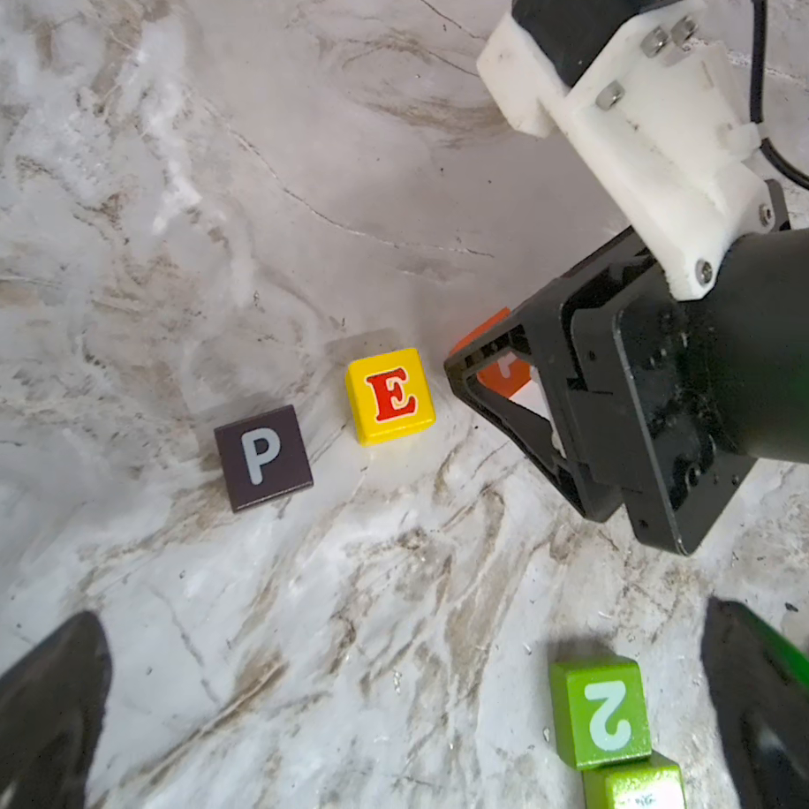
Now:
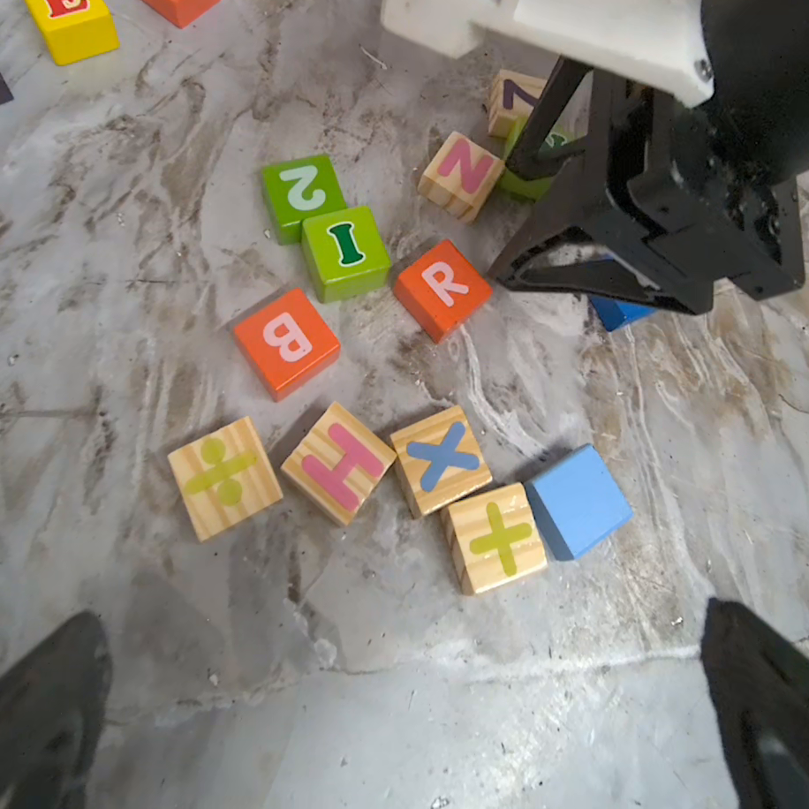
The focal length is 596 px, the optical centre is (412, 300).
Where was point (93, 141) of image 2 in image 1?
[382, 560]
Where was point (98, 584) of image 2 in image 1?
out of view
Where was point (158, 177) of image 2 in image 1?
[442, 627]
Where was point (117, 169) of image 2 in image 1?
[401, 606]
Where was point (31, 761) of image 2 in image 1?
on the gripper
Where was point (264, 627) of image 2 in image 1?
out of view
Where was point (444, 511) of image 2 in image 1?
out of view
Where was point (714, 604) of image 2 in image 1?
on the gripper
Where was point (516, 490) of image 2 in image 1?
out of view
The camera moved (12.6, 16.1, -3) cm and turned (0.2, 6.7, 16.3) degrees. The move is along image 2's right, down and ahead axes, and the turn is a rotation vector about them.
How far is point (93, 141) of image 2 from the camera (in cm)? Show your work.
Same point in image 1: (382, 560)
Lens distortion: small, but non-square pixels can throw off triangulation
Depth ≈ 25.6 cm
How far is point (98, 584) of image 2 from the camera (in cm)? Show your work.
Same point in image 1: out of view, so can't triangulate
Depth ≈ 19.5 cm
